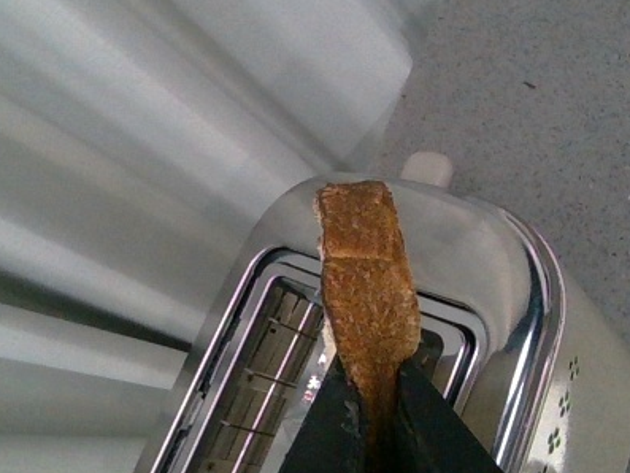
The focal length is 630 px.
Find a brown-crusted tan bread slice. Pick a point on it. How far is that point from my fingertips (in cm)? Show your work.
Where the fingertips would meet: at (350, 365), depth ~ 10.0 cm
Brown-crusted tan bread slice: at (367, 280), depth ~ 9.7 cm
Ahead = object depth - fingertip depth = 9.7 - 10.0 = -0.3 cm
Right of the fingertips ~ 0.2 cm
Down from the fingertips ~ -1.4 cm
Total distance = sqrt(ahead**2 + right**2 + down**2) = sqrt((-0.3)**2 + 0.2**2 + (-1.4)**2) = 1.4 cm
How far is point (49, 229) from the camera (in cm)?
35.4
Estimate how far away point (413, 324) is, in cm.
9.4
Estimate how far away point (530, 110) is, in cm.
45.0
